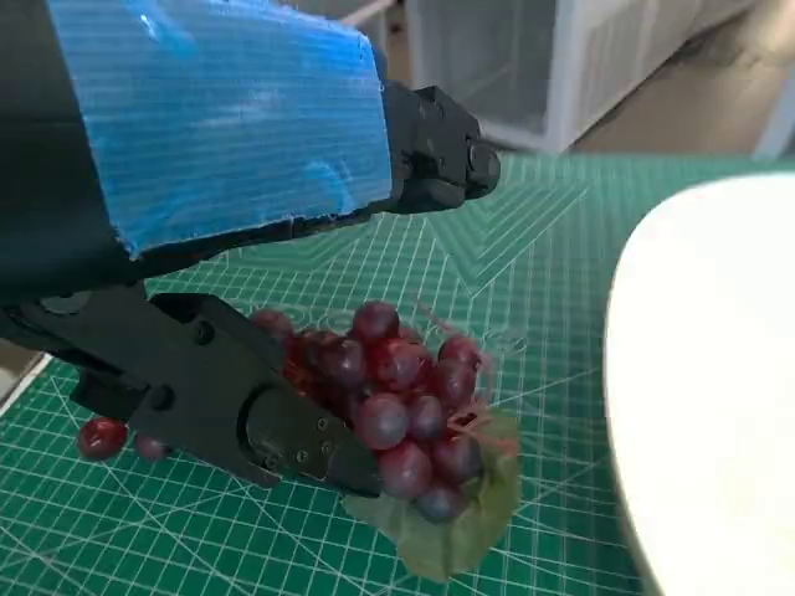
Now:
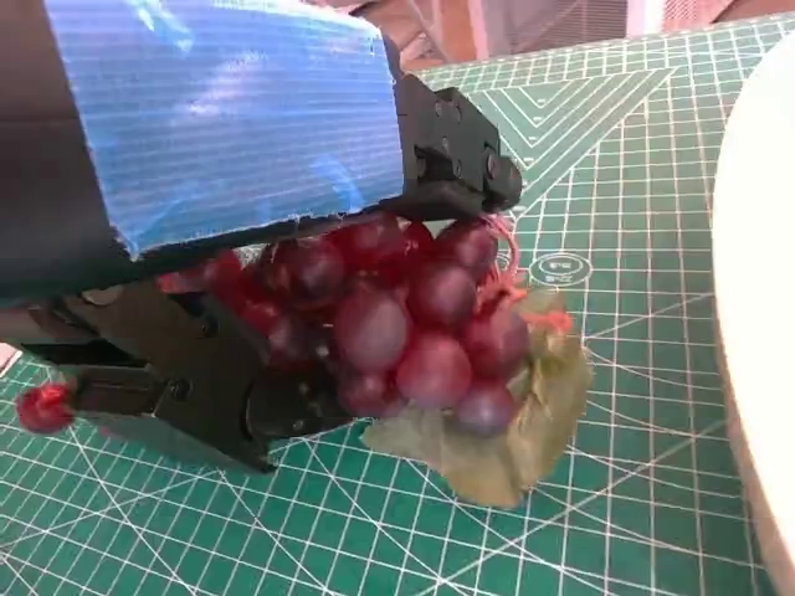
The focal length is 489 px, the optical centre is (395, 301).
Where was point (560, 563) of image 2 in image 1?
[506, 552]
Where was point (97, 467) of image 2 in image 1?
[123, 491]
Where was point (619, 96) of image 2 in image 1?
[547, 205]
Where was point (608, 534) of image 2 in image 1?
[537, 532]
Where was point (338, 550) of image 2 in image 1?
[344, 551]
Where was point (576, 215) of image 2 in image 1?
[516, 299]
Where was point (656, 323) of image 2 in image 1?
[571, 385]
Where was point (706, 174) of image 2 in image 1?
[608, 273]
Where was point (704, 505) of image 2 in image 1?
[598, 511]
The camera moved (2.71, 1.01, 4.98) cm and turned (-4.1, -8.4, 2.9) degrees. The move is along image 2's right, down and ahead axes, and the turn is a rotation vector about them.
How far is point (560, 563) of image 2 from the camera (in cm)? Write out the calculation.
Same point in image 1: (506, 552)
Lens distortion: small
With the camera's turn undone = (506, 552) rotated by (4.1, 8.4, -2.9) degrees = (591, 512)
Parallax in y = 512 - 563 = -51 px
Pixels from centre = 512 - 301 = 211 px
Depth = (focal length * move down - pixels from centre * move ahead) / parallax = (489 * 1.01 - 211 * 4.98) / (-51) = (493.89 - 1050.78) / (-51) = -556.89 / (-51) = 10.9 cm
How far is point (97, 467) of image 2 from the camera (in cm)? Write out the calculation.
Same point in image 1: (123, 491)
Lens distortion: small
With the camera's turn undone = (123, 491) rotated by (4.1, 8.4, -2.9) degrees = (224, 452)
Parallax in x = 224 - 97 = 127 px
Pixels from centre = 224 - 395 = -171 px
Depth = (focal length * move right - pixels from centre * move ahead) / parallax = (489 * 2.71 - (-171) * 4.98) / 127 = (1325.19 - (-851.58)) / 127 = 2176.77 / 127 = 17.1 cm
